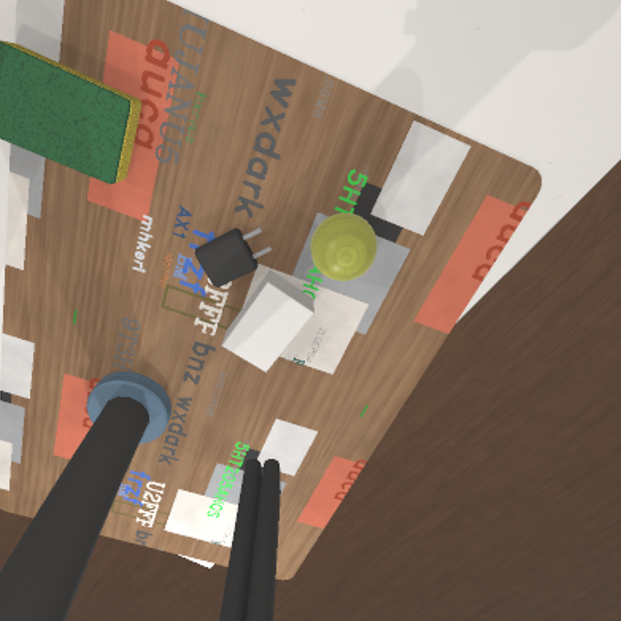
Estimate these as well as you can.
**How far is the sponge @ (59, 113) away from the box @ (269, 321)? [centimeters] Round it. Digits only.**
23

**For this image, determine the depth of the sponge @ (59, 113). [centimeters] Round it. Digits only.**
33

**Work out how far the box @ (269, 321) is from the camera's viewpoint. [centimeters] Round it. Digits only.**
40

